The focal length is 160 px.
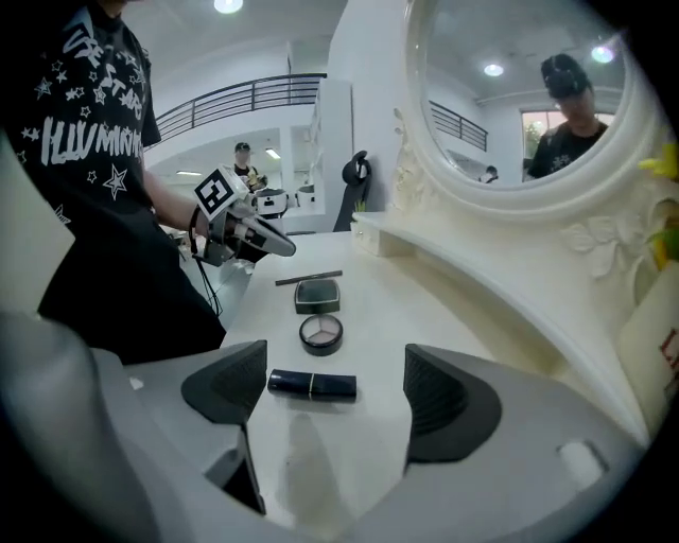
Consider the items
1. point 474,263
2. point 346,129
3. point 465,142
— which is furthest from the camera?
point 346,129

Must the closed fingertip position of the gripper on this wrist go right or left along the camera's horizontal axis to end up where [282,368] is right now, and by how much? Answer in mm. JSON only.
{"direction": "left", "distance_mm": 48}

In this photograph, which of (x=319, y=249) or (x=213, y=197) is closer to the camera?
(x=213, y=197)

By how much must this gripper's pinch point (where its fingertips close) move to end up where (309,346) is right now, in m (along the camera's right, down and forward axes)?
(-0.022, 0.028, 0.046)

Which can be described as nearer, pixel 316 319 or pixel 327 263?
pixel 316 319

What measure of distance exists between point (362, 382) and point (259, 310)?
175 millimetres

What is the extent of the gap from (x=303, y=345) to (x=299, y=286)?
10.6cm

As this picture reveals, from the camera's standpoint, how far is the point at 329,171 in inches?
46.21

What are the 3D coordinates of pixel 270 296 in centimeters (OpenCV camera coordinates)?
(-11.4, 4.9, 25.7)

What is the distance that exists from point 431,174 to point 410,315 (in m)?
0.30

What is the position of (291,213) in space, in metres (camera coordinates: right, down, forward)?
(-0.440, -0.515, 1.459)

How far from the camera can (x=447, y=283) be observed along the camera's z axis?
27.5 centimetres

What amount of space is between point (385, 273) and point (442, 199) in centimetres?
20.0

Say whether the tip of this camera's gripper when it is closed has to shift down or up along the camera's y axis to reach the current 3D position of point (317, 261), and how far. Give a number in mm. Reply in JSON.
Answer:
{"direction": "up", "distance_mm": 68}

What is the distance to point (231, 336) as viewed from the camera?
17.4cm

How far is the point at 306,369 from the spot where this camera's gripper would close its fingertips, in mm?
66

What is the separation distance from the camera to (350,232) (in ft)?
2.10

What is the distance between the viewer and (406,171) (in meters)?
0.37

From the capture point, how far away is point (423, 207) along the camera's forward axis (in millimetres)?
350

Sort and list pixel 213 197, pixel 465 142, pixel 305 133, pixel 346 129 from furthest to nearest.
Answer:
1. pixel 305 133
2. pixel 346 129
3. pixel 465 142
4. pixel 213 197

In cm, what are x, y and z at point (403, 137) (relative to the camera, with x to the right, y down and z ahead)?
(18.4, -36.1, 35.4)

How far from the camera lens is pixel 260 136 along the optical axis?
2349mm

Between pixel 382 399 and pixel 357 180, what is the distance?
878mm

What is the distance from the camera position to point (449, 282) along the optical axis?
27.6 centimetres

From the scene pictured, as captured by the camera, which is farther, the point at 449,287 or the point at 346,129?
the point at 346,129

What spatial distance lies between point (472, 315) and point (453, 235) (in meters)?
0.14

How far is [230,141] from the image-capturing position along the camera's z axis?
2.26m
